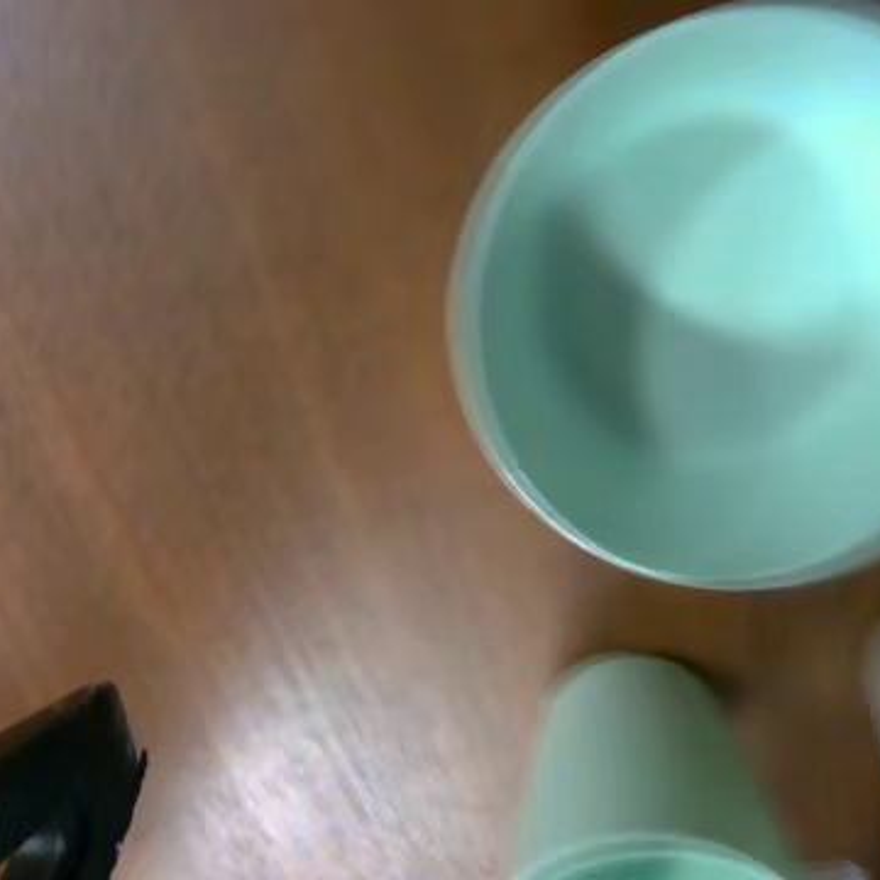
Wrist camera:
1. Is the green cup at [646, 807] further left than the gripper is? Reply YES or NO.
NO
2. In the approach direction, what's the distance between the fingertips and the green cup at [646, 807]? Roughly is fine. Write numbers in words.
forty-nine millimetres
